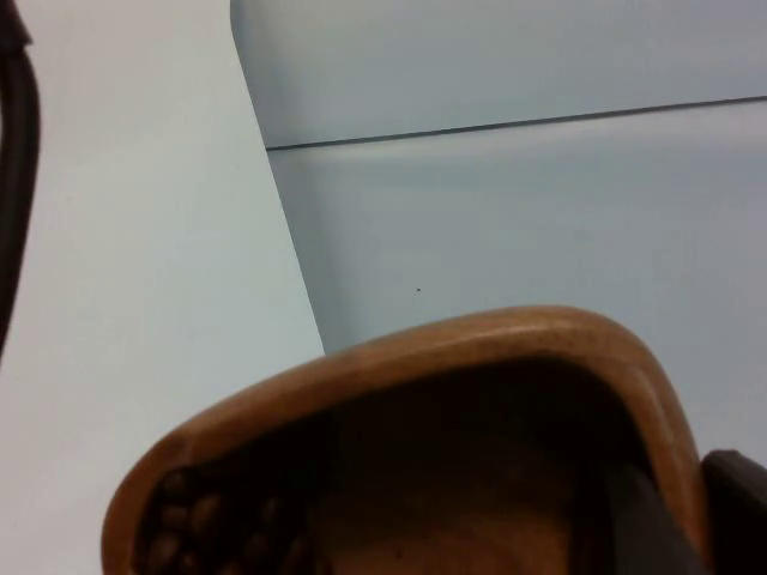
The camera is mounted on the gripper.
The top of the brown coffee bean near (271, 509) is 24.9 cm above the table.
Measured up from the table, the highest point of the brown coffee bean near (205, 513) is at 24.6 cm.
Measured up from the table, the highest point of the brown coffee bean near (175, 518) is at 24.3 cm.
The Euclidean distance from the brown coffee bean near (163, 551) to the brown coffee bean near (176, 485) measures 1.2 cm.
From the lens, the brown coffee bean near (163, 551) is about 12.9 cm away.
